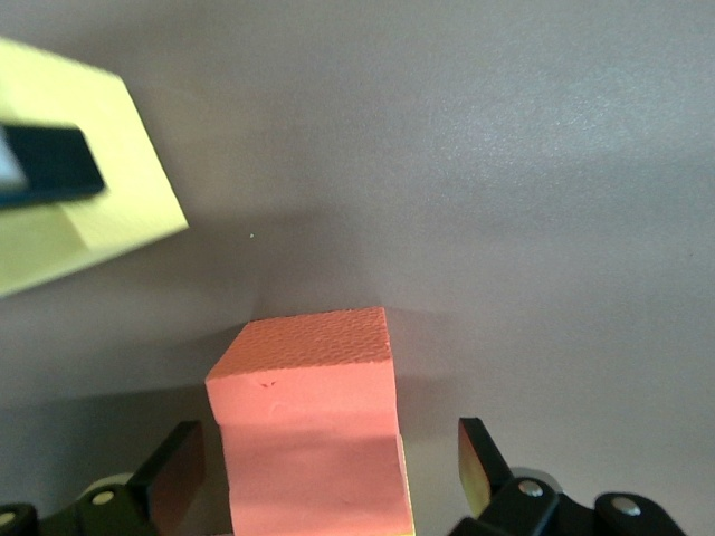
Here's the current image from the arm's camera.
how much do i slide the jaws over and up or down so they're lined up on the yellow block at x=50, y=240 Answer: left by 8 cm, then up by 7 cm
Give me the in-plane correction for aiming the gripper at the orange block at x=302, y=388. Answer: left by 1 cm, then up by 3 cm
